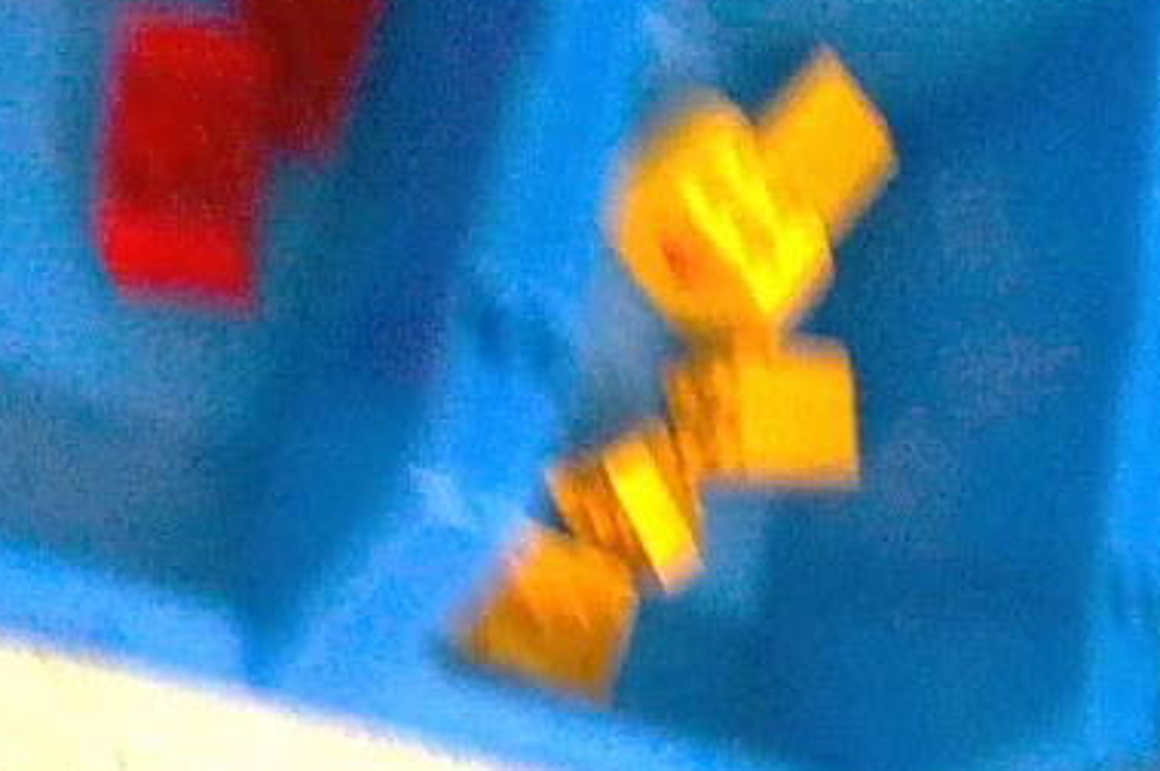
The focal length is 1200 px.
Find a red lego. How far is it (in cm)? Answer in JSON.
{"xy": [182, 185], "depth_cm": 25.8}
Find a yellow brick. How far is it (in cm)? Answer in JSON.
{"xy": [827, 142], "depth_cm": 33.0}
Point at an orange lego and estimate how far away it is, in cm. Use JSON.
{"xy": [555, 622], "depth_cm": 29.0}
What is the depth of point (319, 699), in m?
0.227
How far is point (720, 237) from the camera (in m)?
0.304
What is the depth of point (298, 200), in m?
0.295
